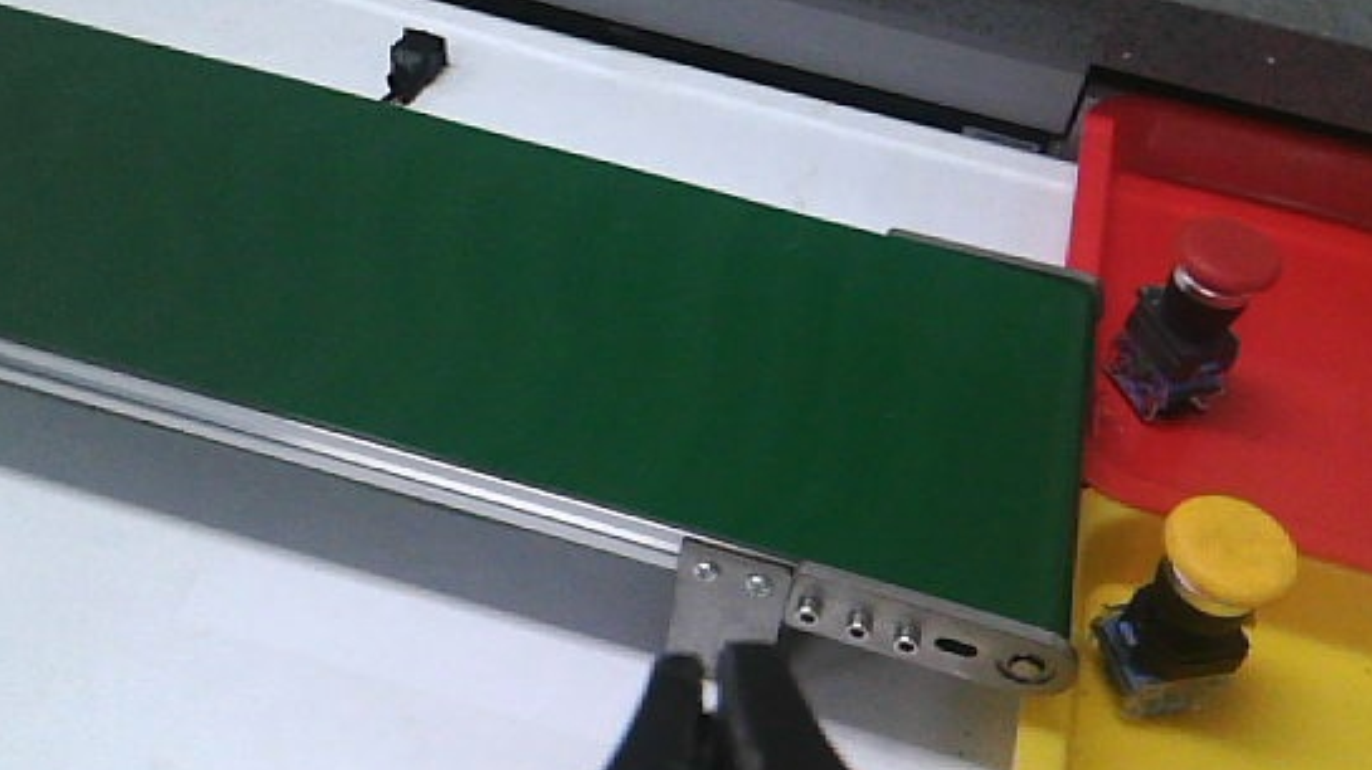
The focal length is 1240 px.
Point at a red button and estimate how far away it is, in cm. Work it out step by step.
Pixel: (1224, 255)
Edges: (1180, 241), (1277, 273)
Size in pixels = √((1277 - 1180)² + (273 - 241)²) = 102 px
Actual size ≈ 3.5 cm
Distance from the camera = focal length · actual size / size in pixels = 1240 · 3.5 / 102 = 42.5 cm
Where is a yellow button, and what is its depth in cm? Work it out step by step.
Pixel: (1234, 557)
Edges: (1198, 496), (1261, 604)
Size in pixels = √((1261 - 1198)² + (604 - 496)²) = 125 px
Actual size ≈ 3.6 cm
Distance from the camera = focal length · actual size / size in pixels = 1240 · 3.6 / 125 = 35.7 cm
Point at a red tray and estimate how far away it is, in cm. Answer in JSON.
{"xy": [1368, 413], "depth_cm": 50.3}
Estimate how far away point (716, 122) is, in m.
0.597
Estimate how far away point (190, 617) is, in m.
0.393
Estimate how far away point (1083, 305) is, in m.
0.430
